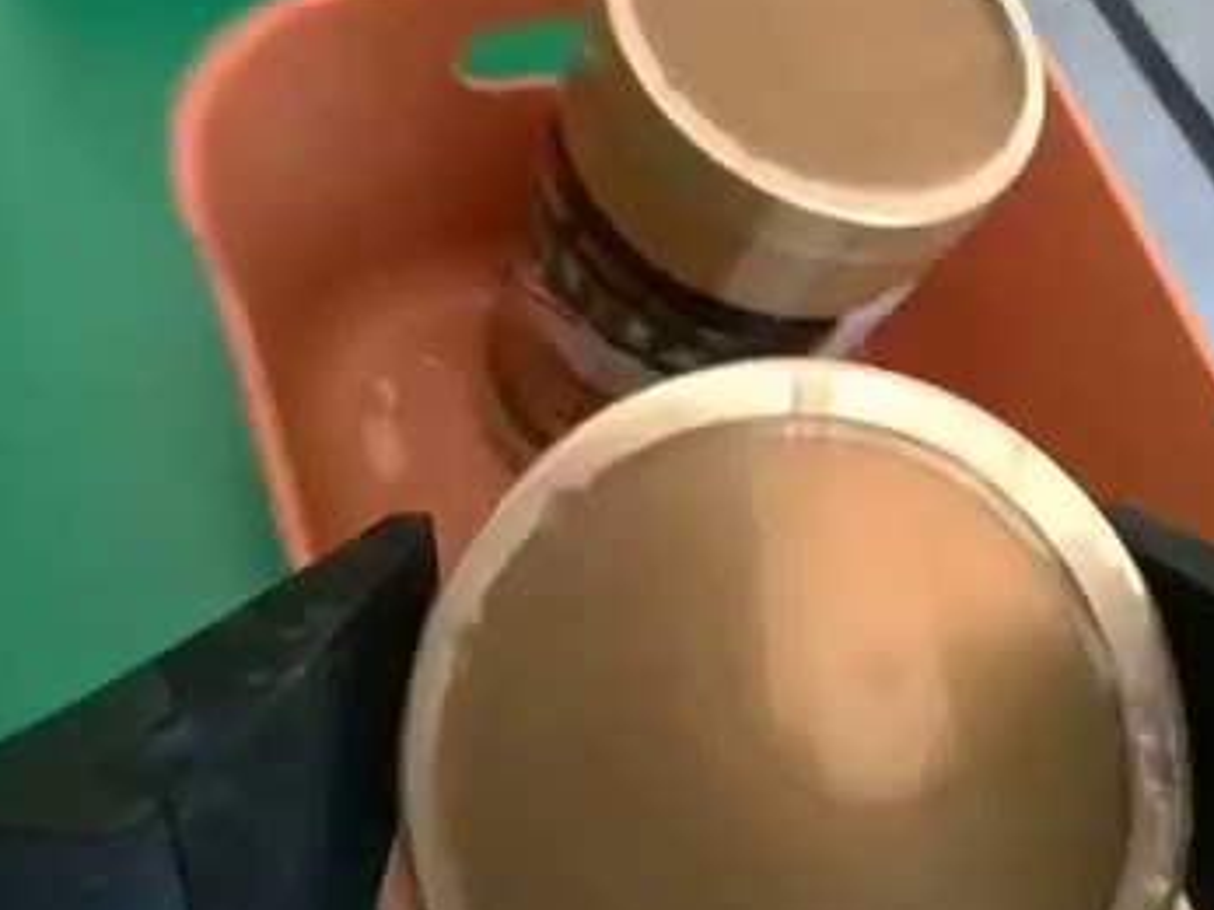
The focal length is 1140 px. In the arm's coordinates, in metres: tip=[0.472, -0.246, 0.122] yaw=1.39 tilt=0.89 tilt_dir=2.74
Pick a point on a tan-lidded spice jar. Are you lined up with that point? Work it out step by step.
Tan-lidded spice jar: pixel (781, 673)
Going straight down, the gripper lands at: (747, 579)
Gap right in the picture ~ -0.005 m, ignoring height (the point only appears right of the landing spot because of the viewpoint)
Gap up in the picture ~ -0.015 m
Picture right, in the arm's axes = (cos(yaw), sin(yaw)) = (cos(1.39), sin(1.39)) = (0.180, 0.984)
Picture up, in the arm's axes = (-sin(yaw), cos(yaw)) = (-0.984, 0.180)
Move = gap right * picture right + gap up * picture up = -0.005 * (0.180, 0.984) + (-0.015) * (-0.984, 0.180) = (0.014, -0.008) m
Goal = tip + move = (0.472, -0.246) + (0.014, -0.008) = (0.486, -0.254) m
Distance to move = sqrt(0.014**2 + (-0.008)**2) = 0.016 m
Lined up (within 0.02 m)? 0.016 < 0.02, so yes
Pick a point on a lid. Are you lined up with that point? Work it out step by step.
Lid: pixel (575, 628)
Going straight down, the gripper lands at: (747, 579)
Gap right in the picture ~ -0.020 m
Gap up in the picture ~ -0.012 m
Picture right, in the arm's axes = (cos(yaw), sin(yaw)) = (cos(1.39), sin(1.39)) = (0.180, 0.984)
Picture up, in the arm's axes = (-sin(yaw), cos(yaw)) = (-0.984, 0.180)
Move = gap right * picture right + gap up * picture up = -0.020 * (0.180, 0.984) + (-0.012) * (-0.984, 0.180) = (0.008, -0.022) m
Goal = tip + move = (0.472, -0.246) + (0.008, -0.022) = (0.480, -0.268) m
Distance to move = sqrt(0.008**2 + (-0.022)**2) = 0.023 m
Lined up (within 0.02 m)? 0.023 >= 0.02, so no
